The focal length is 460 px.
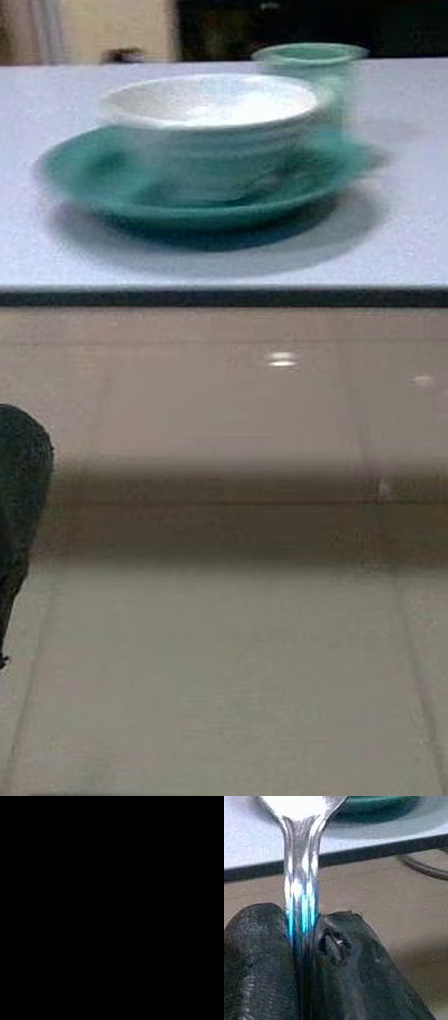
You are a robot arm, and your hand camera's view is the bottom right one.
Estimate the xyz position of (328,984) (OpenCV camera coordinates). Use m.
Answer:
(-0.001, 0.012, 0.072)

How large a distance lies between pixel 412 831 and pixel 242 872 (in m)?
0.173

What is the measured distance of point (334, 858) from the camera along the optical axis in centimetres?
41.4

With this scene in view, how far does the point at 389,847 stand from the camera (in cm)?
43.8

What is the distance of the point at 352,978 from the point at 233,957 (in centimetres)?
2.0

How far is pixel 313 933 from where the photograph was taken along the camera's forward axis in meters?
0.093

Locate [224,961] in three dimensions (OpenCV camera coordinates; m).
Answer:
(-0.019, 0.009, 0.078)

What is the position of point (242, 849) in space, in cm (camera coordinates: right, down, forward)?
(-8.4, -5.2, 40.8)

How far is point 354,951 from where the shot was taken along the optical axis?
2.99 inches

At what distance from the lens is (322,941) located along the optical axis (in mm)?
82

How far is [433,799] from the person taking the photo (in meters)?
0.529

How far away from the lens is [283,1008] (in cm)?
6.5

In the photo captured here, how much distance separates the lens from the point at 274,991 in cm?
6.7

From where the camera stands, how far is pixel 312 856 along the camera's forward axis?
0.110 m
